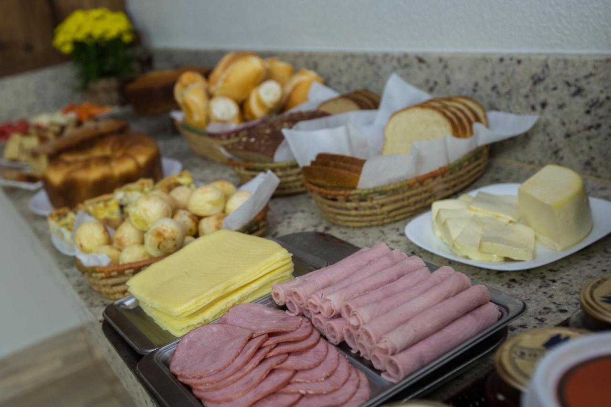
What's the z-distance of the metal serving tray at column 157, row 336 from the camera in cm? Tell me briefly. Maybe 90.6 centimetres.
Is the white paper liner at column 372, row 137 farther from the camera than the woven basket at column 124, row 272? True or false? true
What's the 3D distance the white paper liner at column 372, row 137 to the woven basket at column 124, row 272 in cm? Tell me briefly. About 42.3 centimetres apart.
